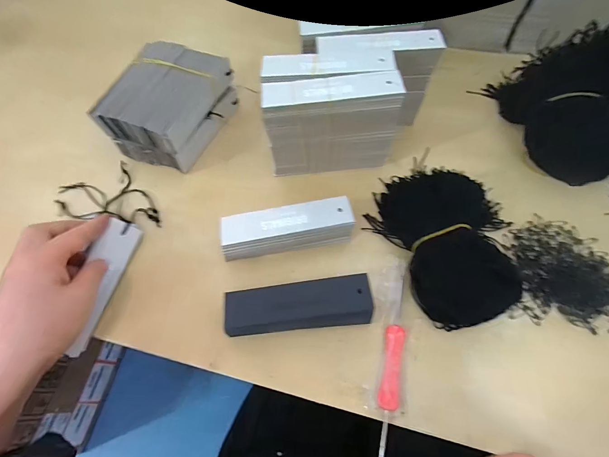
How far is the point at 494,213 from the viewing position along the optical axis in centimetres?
33.2

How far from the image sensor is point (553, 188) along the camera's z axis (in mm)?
349

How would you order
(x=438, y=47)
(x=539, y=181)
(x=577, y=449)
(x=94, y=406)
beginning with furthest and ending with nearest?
(x=94, y=406) → (x=539, y=181) → (x=438, y=47) → (x=577, y=449)

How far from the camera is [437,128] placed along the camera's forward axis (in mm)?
400

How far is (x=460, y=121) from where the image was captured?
404 millimetres

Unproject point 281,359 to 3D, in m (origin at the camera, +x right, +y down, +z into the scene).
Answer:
(-0.020, 0.114, 0.278)

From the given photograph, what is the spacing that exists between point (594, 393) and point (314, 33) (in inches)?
15.92

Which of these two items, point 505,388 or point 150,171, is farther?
point 150,171

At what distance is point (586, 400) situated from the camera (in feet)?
0.811

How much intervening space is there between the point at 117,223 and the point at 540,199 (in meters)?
0.444

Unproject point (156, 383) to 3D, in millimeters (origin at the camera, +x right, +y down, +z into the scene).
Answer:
(-447, 468, 958)

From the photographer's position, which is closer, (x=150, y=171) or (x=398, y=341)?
(x=398, y=341)

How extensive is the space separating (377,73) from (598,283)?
0.920 feet

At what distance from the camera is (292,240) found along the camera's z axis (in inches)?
12.06

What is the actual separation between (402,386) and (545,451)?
10.6cm

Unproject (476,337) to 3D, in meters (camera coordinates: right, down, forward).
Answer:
(0.149, 0.094, 0.274)

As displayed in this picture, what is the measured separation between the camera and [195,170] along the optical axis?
0.388 m

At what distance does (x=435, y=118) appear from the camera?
1.346 ft

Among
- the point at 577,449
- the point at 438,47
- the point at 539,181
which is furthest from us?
the point at 539,181

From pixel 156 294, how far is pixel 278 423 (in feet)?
0.705

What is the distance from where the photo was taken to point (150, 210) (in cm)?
35.6

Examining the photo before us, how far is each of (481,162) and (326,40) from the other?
8.63 inches

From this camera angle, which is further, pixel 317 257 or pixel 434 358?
pixel 317 257
